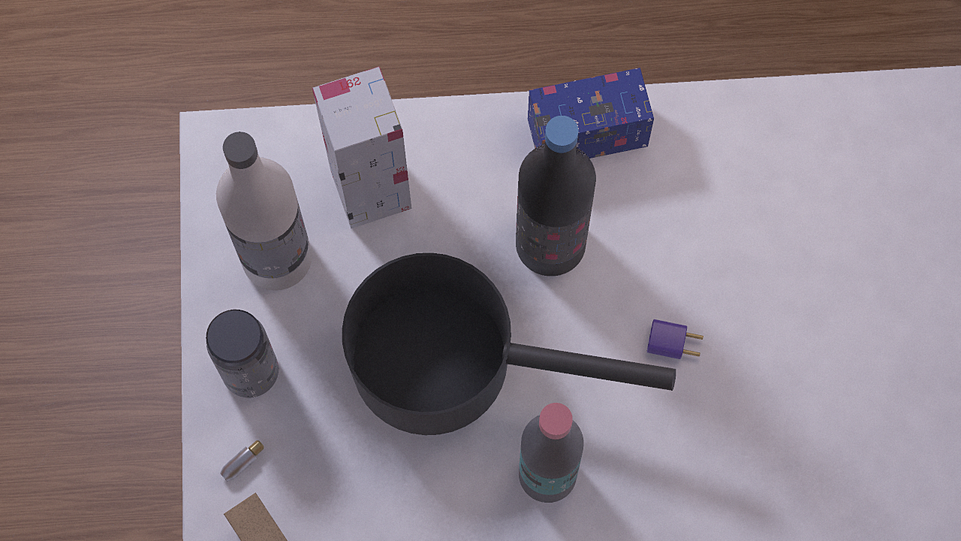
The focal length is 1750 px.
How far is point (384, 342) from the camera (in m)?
1.843
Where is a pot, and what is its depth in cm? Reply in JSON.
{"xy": [449, 346], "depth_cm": 184.2}
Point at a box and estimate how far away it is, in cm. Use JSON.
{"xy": [364, 146], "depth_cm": 170.1}
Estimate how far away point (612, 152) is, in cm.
191.1
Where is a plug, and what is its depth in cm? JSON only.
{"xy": [670, 340], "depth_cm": 182.7}
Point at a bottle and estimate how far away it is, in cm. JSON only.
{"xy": [555, 201], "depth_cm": 168.2}
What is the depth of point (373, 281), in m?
1.786
